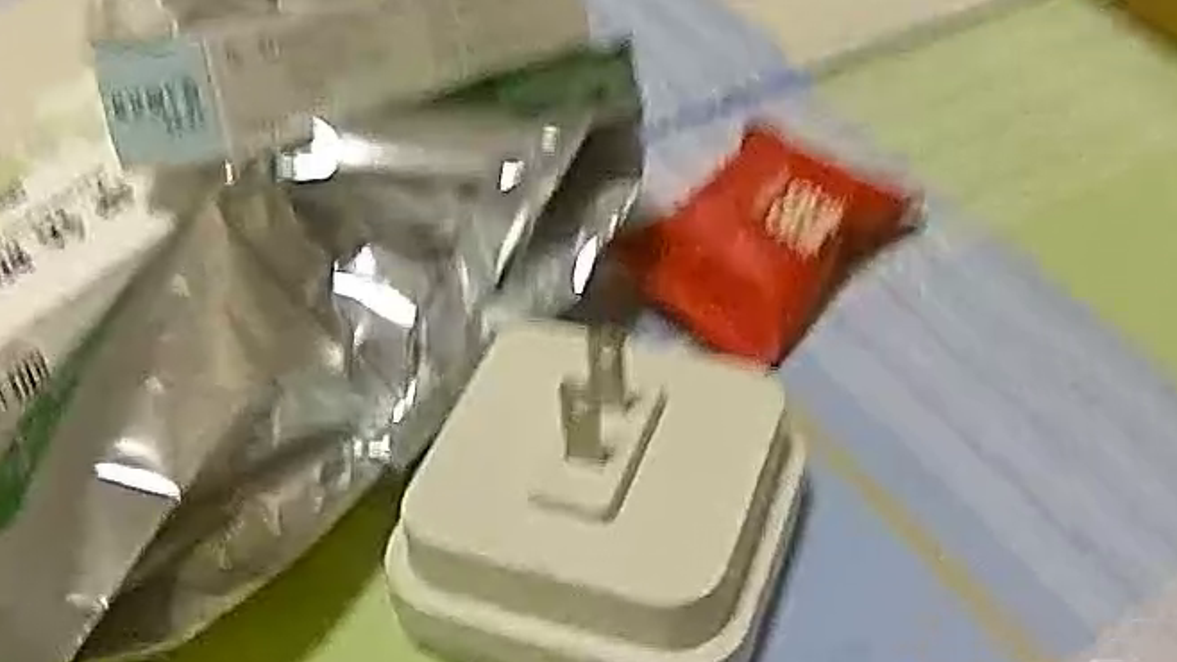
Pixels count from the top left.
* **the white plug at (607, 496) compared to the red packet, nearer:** The white plug
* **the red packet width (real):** 3.6 cm
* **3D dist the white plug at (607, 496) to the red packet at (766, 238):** 8.7 cm
